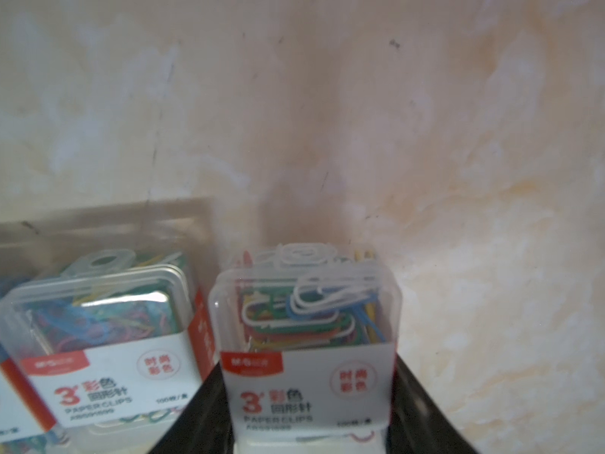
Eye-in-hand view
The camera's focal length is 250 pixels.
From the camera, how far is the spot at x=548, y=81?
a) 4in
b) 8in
a)
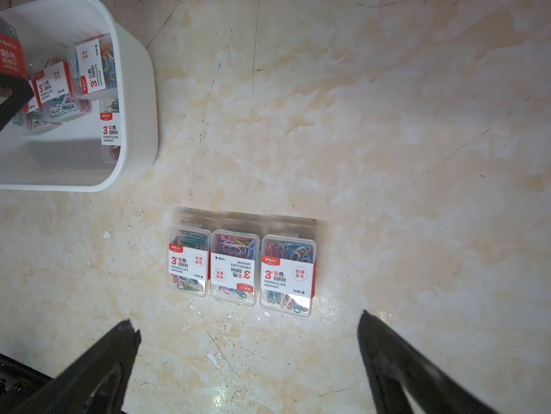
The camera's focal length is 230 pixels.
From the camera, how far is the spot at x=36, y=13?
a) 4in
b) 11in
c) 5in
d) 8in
d)
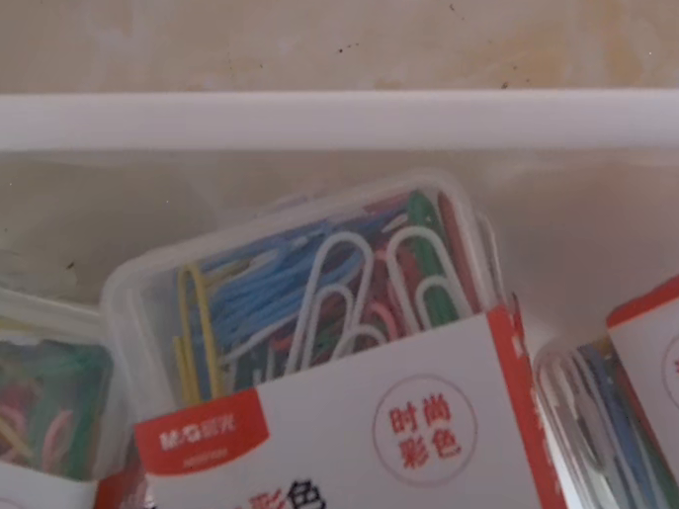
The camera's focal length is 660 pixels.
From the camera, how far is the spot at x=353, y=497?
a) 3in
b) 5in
a)
